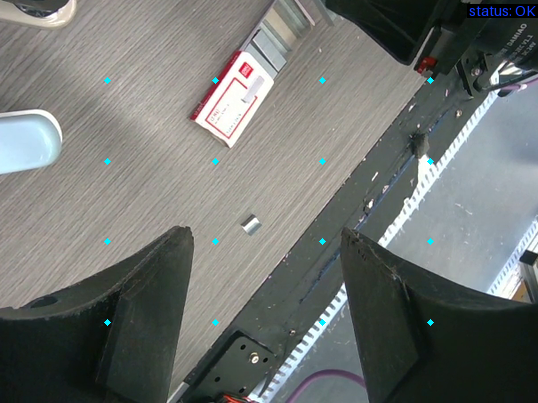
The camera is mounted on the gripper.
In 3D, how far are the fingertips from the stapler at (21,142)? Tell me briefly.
Around 5.5in to the stapler at (21,142).
